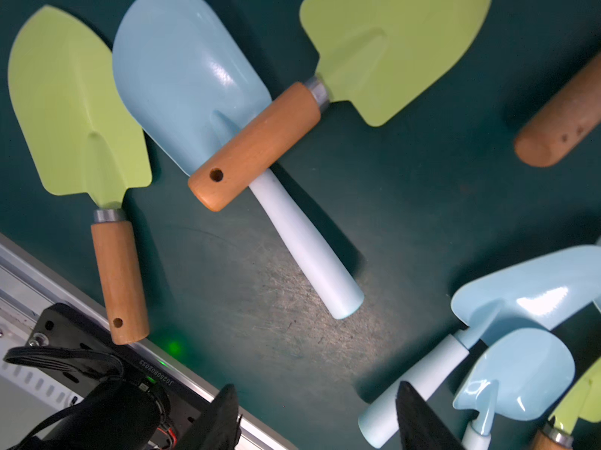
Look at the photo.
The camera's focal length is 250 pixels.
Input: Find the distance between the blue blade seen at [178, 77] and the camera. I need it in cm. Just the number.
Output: 14.4
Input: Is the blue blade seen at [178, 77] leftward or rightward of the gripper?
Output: left
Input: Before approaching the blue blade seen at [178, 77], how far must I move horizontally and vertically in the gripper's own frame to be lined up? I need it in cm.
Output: 7.9 left; 10.0 up
